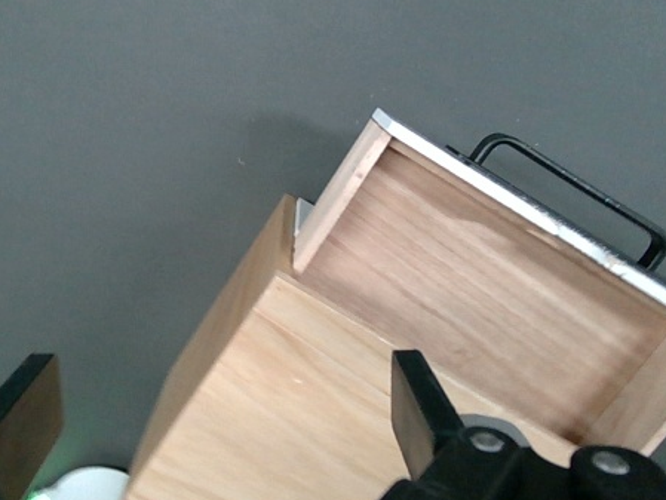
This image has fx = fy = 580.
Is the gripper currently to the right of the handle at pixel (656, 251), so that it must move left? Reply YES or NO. NO
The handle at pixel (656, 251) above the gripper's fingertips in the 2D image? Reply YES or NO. YES
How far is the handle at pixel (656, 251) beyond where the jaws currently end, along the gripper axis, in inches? 10.7 inches
